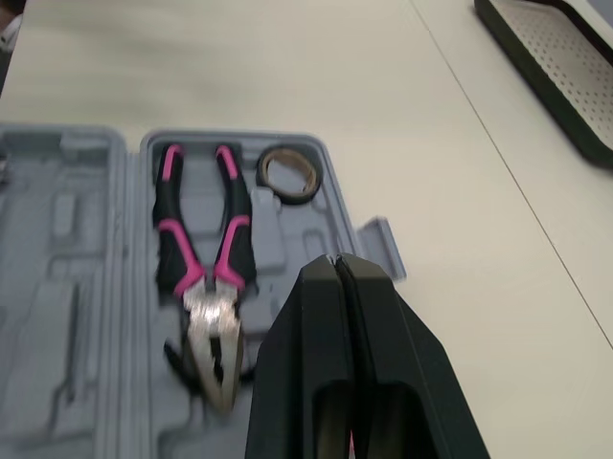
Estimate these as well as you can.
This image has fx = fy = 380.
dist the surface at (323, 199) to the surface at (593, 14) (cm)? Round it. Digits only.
49
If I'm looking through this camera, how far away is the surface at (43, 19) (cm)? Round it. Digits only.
28
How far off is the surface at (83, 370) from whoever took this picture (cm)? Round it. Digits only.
15
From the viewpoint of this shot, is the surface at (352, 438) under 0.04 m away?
no
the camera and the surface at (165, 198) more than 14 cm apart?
yes
